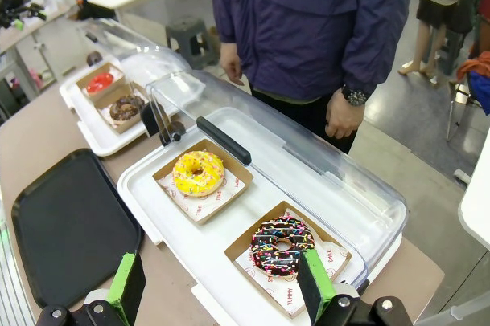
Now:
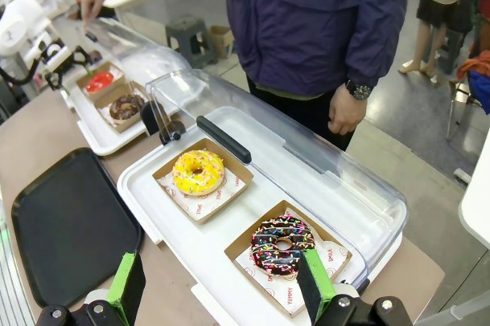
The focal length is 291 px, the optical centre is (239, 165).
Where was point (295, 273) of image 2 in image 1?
[295, 273]
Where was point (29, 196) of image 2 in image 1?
[29, 196]
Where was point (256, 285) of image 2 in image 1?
[256, 286]
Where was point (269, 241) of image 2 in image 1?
[269, 242]
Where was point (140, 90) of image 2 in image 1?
[140, 91]
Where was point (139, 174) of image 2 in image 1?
[139, 175]
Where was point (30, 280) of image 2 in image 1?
[30, 281]
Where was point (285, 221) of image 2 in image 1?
[285, 222]
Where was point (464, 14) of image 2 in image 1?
[464, 15]
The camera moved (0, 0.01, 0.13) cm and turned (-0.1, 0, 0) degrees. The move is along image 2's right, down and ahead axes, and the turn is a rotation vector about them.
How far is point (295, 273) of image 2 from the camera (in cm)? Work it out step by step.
Same point in image 1: (295, 273)
Lens distortion: too large to triangulate
Depth ≈ 39.3 cm
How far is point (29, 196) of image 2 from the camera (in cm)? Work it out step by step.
Same point in image 1: (29, 196)
Lens distortion: too large to triangulate
Depth ≈ 57.8 cm
